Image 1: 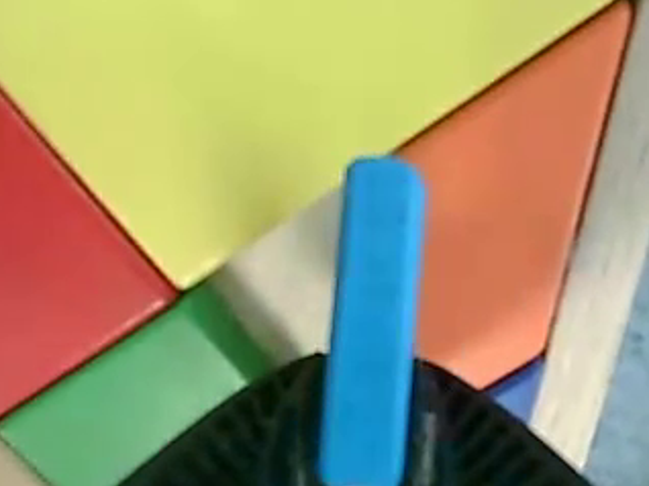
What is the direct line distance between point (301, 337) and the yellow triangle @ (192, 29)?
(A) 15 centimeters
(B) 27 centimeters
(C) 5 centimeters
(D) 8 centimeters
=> C
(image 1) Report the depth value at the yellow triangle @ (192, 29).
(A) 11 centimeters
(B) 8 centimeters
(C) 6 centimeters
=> A
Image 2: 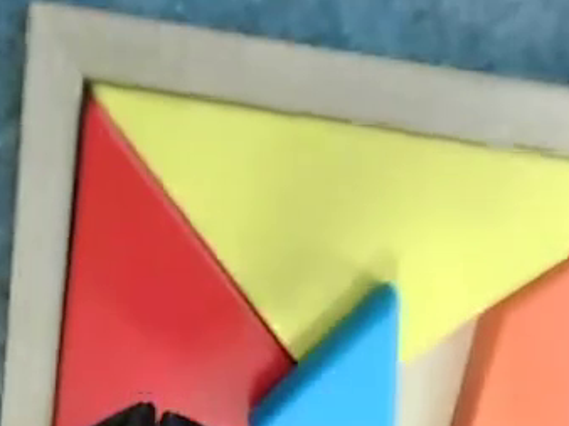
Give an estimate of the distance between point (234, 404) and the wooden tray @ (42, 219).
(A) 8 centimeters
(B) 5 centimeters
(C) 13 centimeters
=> B
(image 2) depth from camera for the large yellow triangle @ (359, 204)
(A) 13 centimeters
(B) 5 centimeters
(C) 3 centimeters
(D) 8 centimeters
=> A
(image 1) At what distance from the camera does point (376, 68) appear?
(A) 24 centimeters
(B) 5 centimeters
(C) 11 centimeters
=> C
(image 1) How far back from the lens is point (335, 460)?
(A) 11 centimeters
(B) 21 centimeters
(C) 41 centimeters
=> A
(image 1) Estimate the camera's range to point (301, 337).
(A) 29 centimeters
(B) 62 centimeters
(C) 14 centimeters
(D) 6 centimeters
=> C
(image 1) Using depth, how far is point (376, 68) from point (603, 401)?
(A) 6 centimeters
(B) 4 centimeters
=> A
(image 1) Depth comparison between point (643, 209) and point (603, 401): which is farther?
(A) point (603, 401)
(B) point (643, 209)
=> A
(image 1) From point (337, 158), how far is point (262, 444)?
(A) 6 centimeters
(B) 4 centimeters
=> B
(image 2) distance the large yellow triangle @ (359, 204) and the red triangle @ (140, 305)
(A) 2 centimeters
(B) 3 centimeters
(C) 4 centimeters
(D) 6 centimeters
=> C
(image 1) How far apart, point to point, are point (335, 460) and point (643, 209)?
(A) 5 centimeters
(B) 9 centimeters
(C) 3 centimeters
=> A
